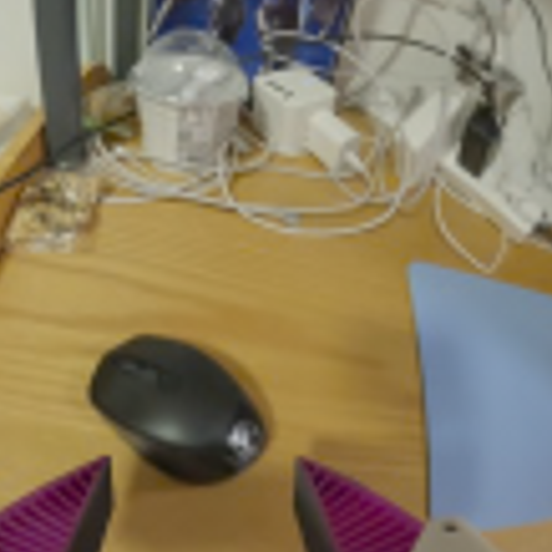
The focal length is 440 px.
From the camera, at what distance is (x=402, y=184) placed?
36.3cm

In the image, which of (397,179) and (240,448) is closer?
(240,448)

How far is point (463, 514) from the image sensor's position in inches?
9.25

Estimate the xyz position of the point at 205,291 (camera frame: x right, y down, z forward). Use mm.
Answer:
(-47, 10, 297)

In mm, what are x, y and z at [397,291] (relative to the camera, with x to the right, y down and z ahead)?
(95, 11, 336)

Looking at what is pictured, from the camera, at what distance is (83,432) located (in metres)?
0.22

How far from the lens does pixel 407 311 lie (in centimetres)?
32.7

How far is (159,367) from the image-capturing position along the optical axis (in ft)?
0.72

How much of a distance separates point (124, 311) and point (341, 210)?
20.4 centimetres

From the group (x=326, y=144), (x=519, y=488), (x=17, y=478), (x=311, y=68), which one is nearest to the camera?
(x=17, y=478)

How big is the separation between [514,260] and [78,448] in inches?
16.32

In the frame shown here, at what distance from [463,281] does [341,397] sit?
167mm

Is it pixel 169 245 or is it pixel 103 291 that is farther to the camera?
pixel 169 245

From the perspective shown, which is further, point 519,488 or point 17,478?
point 519,488

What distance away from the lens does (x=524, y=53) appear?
43.2 centimetres

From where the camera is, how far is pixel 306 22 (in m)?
0.38

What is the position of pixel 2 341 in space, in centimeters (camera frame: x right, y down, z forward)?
(-17.0, 4.1, 23.9)

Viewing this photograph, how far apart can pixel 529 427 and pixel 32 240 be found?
1.295 feet

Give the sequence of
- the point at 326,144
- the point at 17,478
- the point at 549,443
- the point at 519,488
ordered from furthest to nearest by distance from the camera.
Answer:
1. the point at 326,144
2. the point at 549,443
3. the point at 519,488
4. the point at 17,478

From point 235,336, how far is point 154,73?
8.10 inches

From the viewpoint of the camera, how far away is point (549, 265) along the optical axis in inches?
16.46

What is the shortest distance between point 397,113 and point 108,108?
0.31 meters

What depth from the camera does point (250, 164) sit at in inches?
15.08
